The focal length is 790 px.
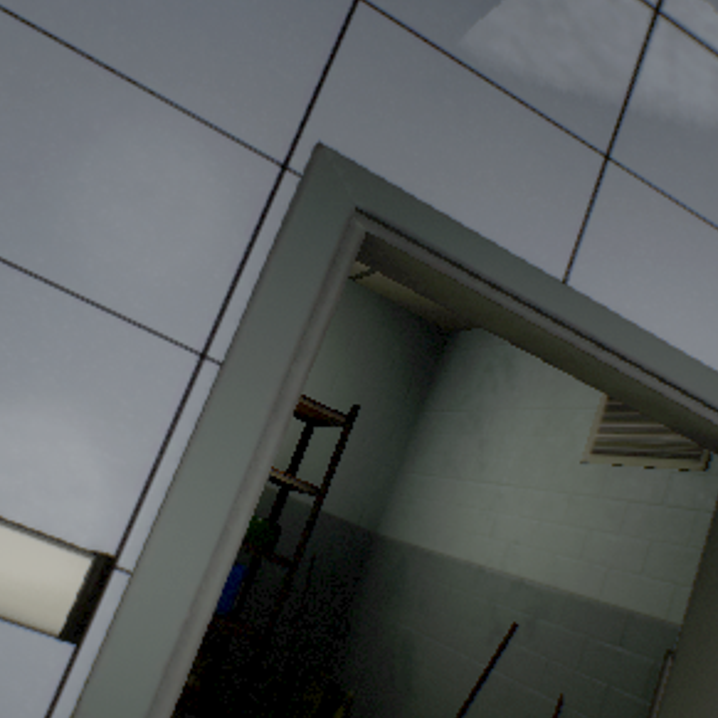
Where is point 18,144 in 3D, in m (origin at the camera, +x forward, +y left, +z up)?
(1.59, 0.72, 0.45)

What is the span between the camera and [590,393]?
4625mm

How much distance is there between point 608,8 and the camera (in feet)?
7.56

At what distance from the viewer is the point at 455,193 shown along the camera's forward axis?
2.05 metres

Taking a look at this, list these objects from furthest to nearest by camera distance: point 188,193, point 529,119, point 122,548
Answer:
point 529,119 > point 188,193 > point 122,548

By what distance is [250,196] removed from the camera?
5.93 feet

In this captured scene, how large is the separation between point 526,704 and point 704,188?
2700 millimetres

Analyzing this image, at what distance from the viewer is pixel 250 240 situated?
180 cm

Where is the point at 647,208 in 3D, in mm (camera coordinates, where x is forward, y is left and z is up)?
(2313, -786, 419)

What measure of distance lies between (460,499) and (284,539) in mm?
1327

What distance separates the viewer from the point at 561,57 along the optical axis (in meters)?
2.22

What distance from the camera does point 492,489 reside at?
5.01 metres

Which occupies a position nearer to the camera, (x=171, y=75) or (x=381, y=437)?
(x=171, y=75)

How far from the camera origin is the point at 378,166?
1957 millimetres

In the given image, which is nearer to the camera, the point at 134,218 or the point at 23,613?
the point at 23,613

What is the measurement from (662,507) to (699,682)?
1538mm

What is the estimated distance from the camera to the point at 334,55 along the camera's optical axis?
1927mm

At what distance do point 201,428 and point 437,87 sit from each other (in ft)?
3.48

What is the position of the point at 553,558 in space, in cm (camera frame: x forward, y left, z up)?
(428, -99, -105)

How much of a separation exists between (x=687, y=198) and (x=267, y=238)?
50.4 inches

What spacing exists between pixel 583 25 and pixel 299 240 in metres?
1.08

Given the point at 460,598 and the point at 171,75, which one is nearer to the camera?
the point at 171,75

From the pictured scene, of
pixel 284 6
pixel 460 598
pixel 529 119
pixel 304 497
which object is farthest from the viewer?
pixel 304 497
